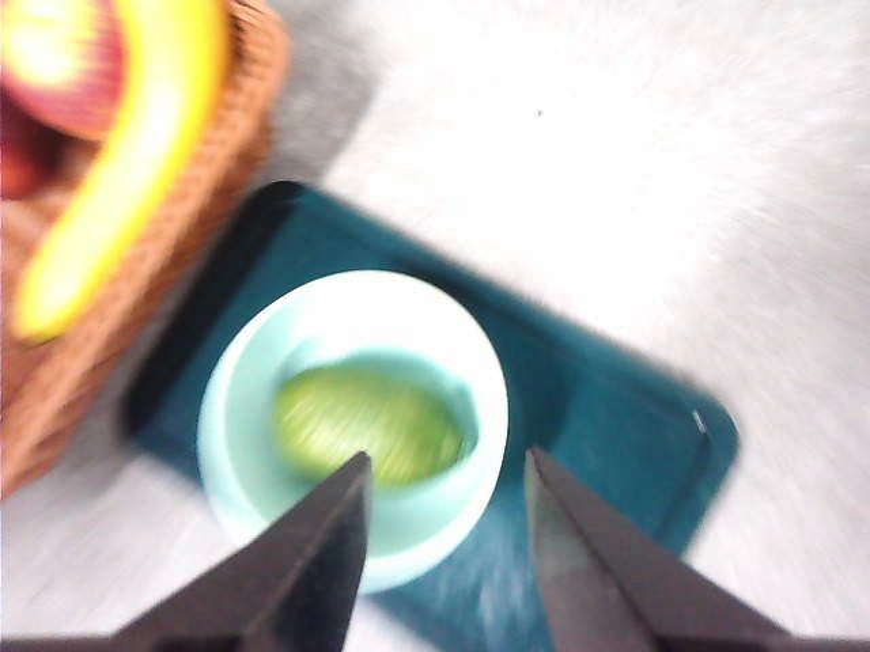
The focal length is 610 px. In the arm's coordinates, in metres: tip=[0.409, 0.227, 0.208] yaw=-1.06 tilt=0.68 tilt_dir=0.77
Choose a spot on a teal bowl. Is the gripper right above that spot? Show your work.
Teal bowl: at (345, 315)
Going straight down, the gripper lands at: (517, 487)
Gap right in the picture ≈ -0.067 m
Gap up in the picture ≈ 0.070 m
Picture right, in the arm's axes = (cos(yaw), sin(yaw)) = (cos(-1.06), sin(-1.06)) = (0.489, -0.872)
Picture up, in the arm's axes = (-sin(yaw), cos(yaw)) = (0.872, 0.489)
Move = gap right × picture right + gap up × picture up = -0.067 × (0.489, -0.872) + 0.070 × (0.872, 0.489) = (0.028, 0.093) m
New position = tip + move = (0.409, 0.227) + (0.028, 0.093) = (0.437, 0.320) m
Length of the move = √(0.028² + 0.093²) = 0.097 m
Lined up (within 0.02 m)? 0.097 ≥ 0.02, so no
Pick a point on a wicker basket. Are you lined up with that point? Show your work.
Wicker basket: at (52, 379)
Going straight down, the gripper lands at: (517, 487)
Gap right in the picture ≈ -0.187 m
Gap up in the picture ≈ 0.041 m
Picture right, in the arm's axes = (cos(yaw), sin(yaw)) = (cos(-1.06), sin(-1.06)) = (0.489, -0.872)
Picture up, in the arm's axes = (-sin(yaw), cos(yaw)) = (0.872, 0.489)
Move = gap right × picture right + gap up × picture up = -0.187 × (0.489, -0.872) + 0.041 × (0.872, 0.489) = (-0.056, 0.183) m
New position = tip + move = (0.409, 0.227) + (-0.056, 0.183) = (0.353, 0.410) m
Length of the move = √((-0.056)² + 0.183²) = 0.191 m
Lined up (within 0.02 m)? 0.191 ≥ 0.02, so no
